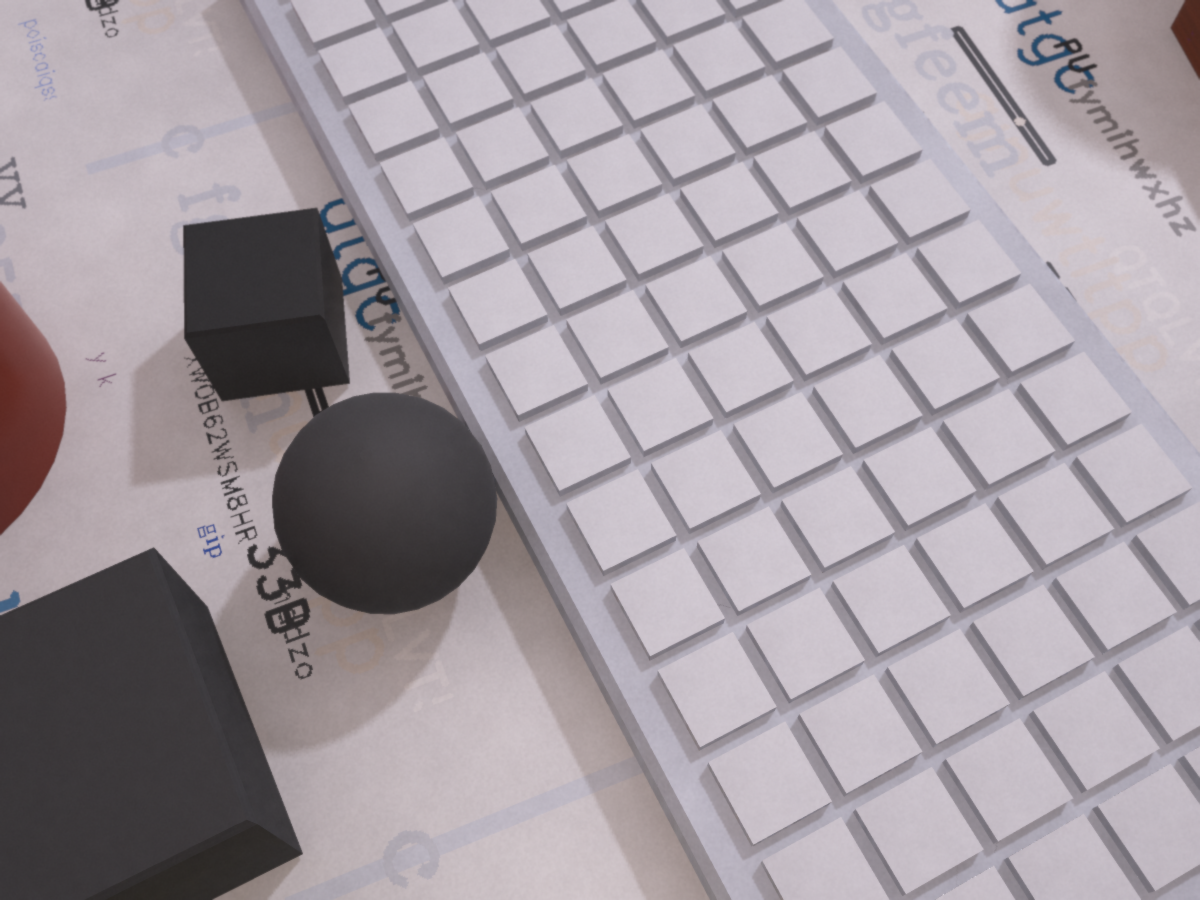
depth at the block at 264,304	10.0 inches
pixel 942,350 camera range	10.2 inches
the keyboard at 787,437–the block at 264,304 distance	4.3 inches
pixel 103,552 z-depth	10.2 inches
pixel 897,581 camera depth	9.4 inches
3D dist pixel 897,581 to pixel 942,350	2.1 inches
